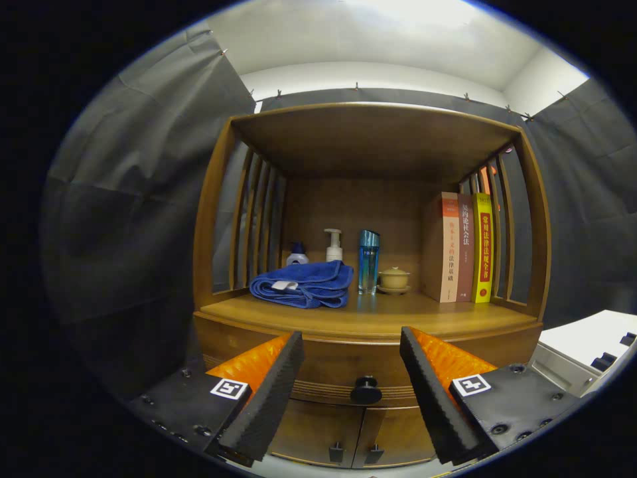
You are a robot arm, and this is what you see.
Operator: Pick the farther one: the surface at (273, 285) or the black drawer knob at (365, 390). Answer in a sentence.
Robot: Comparing how far the surface at (273, 285) and the black drawer knob at (365, 390) are from the camera, the farther is the surface at (273, 285).
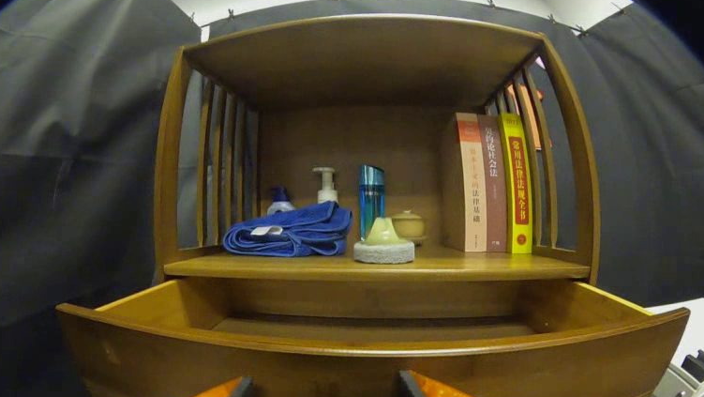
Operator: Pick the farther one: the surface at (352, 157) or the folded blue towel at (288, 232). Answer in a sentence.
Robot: Comparing how far the surface at (352, 157) and the folded blue towel at (288, 232) are from the camera, the farther is the surface at (352, 157).
